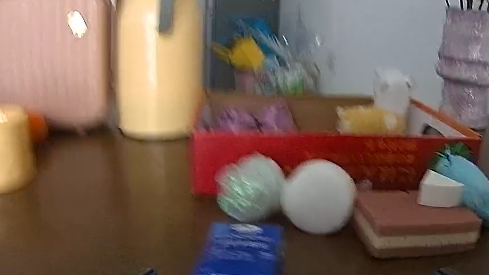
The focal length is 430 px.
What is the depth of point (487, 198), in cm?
37.0
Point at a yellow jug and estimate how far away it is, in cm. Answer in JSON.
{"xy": [159, 43], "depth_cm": 58.1}
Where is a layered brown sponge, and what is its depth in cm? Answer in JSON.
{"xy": [417, 231], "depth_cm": 34.0}
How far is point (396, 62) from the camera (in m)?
1.529
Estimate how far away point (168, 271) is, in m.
0.308
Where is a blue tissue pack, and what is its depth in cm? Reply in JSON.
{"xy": [239, 263], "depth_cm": 28.4}
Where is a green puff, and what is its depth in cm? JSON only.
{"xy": [250, 187], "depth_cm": 37.9}
